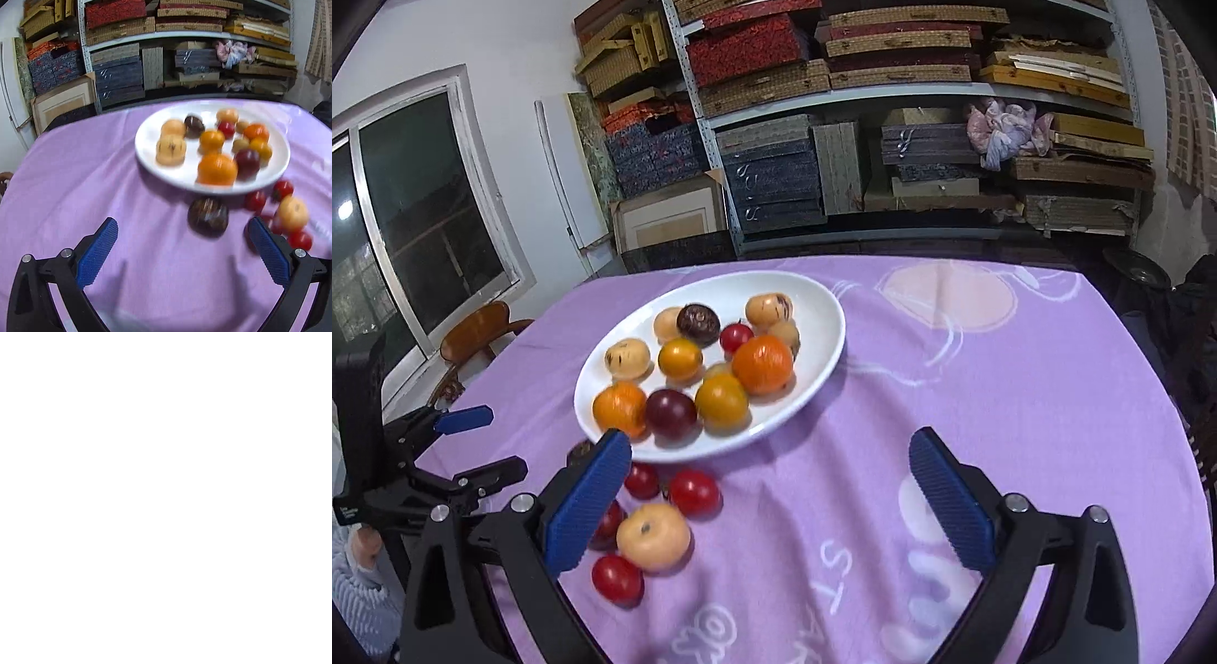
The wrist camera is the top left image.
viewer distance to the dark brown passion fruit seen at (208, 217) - 16 cm
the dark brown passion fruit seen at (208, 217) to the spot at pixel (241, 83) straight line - 141 cm
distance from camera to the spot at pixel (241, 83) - 118 cm
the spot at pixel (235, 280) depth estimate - 12 cm
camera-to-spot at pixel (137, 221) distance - 18 cm
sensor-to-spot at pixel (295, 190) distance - 18 cm
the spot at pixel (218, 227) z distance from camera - 15 cm
